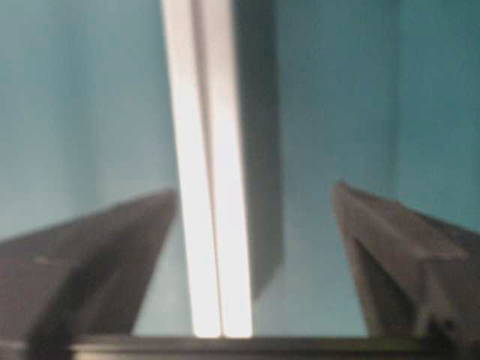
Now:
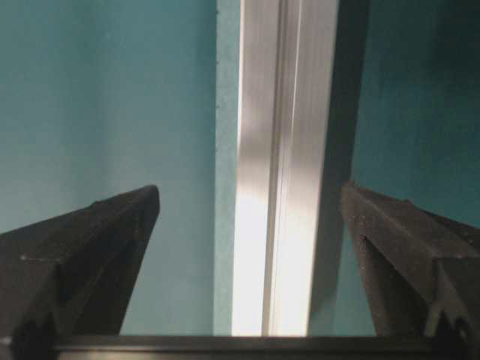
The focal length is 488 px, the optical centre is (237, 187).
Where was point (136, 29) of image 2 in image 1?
[111, 65]
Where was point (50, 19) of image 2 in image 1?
[49, 62]
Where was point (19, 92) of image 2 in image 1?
[29, 117]
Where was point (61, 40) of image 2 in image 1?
[58, 76]
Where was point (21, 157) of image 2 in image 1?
[31, 166]
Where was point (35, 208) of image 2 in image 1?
[44, 206]
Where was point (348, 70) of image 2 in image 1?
[269, 83]
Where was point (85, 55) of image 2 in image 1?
[75, 86]
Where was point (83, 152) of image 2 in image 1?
[78, 160]
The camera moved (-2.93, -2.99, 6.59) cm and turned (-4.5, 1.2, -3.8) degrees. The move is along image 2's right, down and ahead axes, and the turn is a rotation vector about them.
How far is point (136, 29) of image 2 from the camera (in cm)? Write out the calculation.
Match in image 1: (111, 65)
Lens distortion: small
Without the rotation = (111, 65) rotated by (4.5, -1.2, 3.8) degrees = (107, 14)
Disparity in x = 107 - 136 = -29 px
Pixels from centre = 107 - 237 = -130 px
Depth = (focal length × move right - pixels from centre × move ahead) / disparity = (488 × (-2.93) - (-130) × 6.59) / (-29) = (-1429.84 - (-856.7)) / (-29) = -573.14 / (-29) = 19.8 cm
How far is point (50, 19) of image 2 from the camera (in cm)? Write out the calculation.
Match in image 1: (49, 62)
Lens distortion: small
Without the rotation = (49, 62) rotated by (4.5, -1.2, 3.8) degrees = (43, 6)
Disparity in y = 6 - 19 = -13 px
Pixels from centre = 6 - 187 = -181 px
Depth = (focal length × move down - pixels from centre × move ahead) / disparity = (488 × (-2.99) - (-181) × 6.59) / (-13) = (-1459.12 - (-1192.79)) / (-13) = -266.33 / (-13) = 20.5 cm
